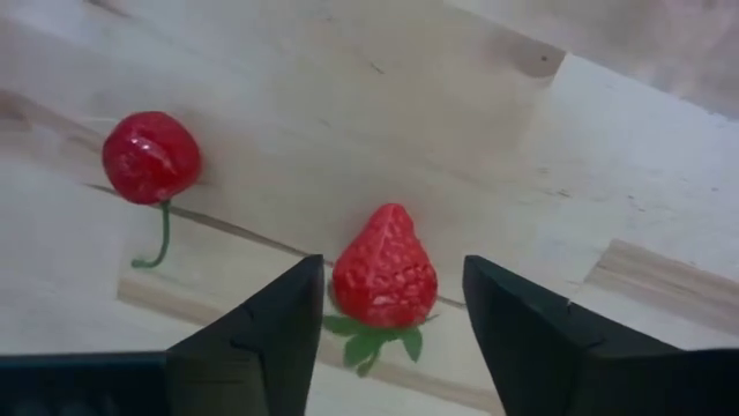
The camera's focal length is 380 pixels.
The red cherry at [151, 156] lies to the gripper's left.
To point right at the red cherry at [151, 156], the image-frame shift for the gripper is up.
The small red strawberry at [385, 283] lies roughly 1 centimeter from the fingertips.
